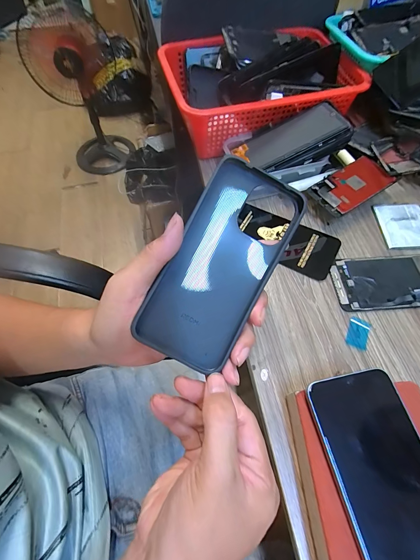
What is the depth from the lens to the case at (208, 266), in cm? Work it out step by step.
Edges: (266, 173), (169, 358)
True size across the view ≈ 17.0 cm
Apparent size = √((266 − 169)² + (358 − 173)²) = 209 px
Focal length ≈ 280 px
Depth = focal length × true size ÷ apparent size = 280 × 17.0 ÷ 209 = 22.8 cm
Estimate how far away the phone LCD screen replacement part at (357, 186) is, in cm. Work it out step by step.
Edges: (320, 205), (380, 167)
True size across the view ≈ 10.1 cm
Apparent size = √((380 − 320)² + (205 − 167)²) = 71 px
Depth = focal length × true size ÷ apparent size = 280 × 10.1 ÷ 71 = 39.8 cm
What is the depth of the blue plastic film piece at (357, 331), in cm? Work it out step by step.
Edges: (361, 319), (354, 348)
True size across the view ≈ 3.4 cm
Apparent size = √((361 − 354)² + (348 − 319)²) = 30 px
Depth = focal length × true size ÷ apparent size = 280 × 3.4 ÷ 30 = 31.7 cm
